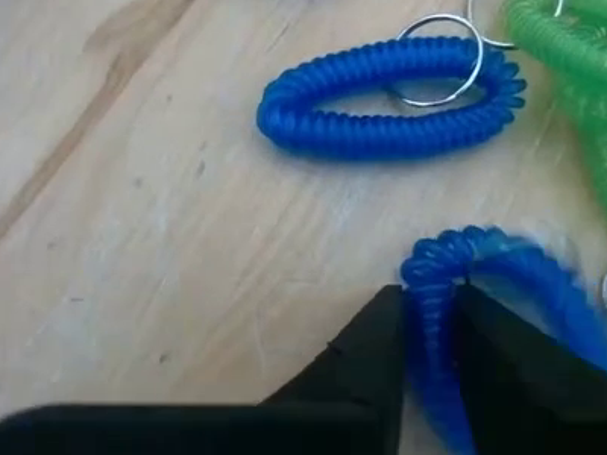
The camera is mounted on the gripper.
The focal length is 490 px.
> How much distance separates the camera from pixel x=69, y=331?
approx. 0.091 meters
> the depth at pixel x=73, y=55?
approx. 0.097 meters
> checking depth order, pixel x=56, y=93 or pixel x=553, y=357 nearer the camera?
pixel x=553, y=357
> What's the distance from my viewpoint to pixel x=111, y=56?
approx. 0.097 meters
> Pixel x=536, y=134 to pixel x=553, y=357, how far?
approx. 0.053 meters
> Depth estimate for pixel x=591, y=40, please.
approx. 0.091 meters
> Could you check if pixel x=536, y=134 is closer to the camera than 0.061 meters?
no
